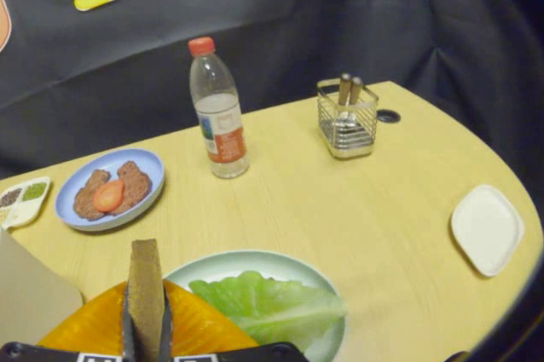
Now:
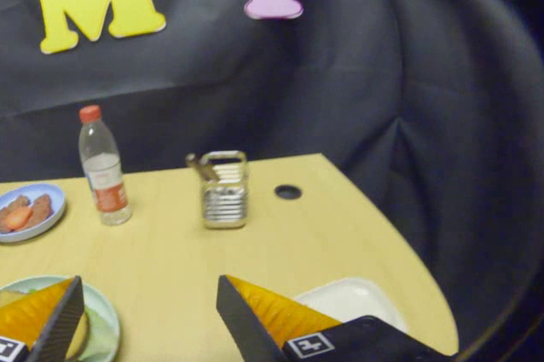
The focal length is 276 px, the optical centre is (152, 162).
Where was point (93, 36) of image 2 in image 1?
out of view
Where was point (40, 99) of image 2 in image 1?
[86, 60]
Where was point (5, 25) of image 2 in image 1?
out of view
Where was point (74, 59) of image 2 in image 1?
[117, 12]
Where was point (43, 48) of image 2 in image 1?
[79, 6]
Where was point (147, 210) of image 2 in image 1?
[264, 154]
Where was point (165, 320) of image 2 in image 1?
[362, 262]
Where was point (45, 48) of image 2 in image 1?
[81, 5]
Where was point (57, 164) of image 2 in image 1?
[117, 130]
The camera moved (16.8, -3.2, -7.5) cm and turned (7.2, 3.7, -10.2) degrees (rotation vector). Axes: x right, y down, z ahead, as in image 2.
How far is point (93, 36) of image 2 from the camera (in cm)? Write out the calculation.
In image 1: out of view, so can't triangulate
Depth by eye ≈ 67.4 cm
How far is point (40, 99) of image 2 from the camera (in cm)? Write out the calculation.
In image 1: (86, 60)
Lens distortion: too large to triangulate
Depth by eye ≈ 74.6 cm
